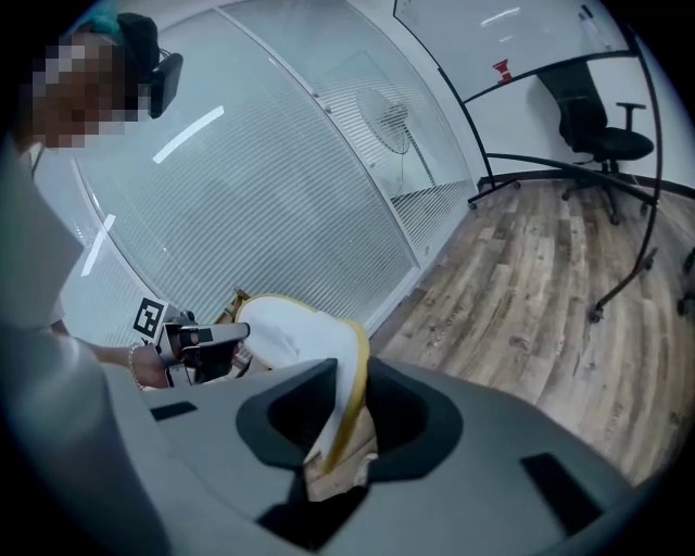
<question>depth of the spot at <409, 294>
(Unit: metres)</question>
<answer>Approx. 0.976 meters.</answer>
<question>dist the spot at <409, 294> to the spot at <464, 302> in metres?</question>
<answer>Approx. 0.331 meters.</answer>
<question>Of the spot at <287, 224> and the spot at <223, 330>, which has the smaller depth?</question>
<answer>The spot at <223, 330>.</answer>
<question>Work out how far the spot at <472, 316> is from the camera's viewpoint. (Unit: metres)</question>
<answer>Approx. 0.628 meters.</answer>
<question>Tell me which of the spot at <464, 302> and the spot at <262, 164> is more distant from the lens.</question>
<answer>The spot at <464, 302>.</answer>
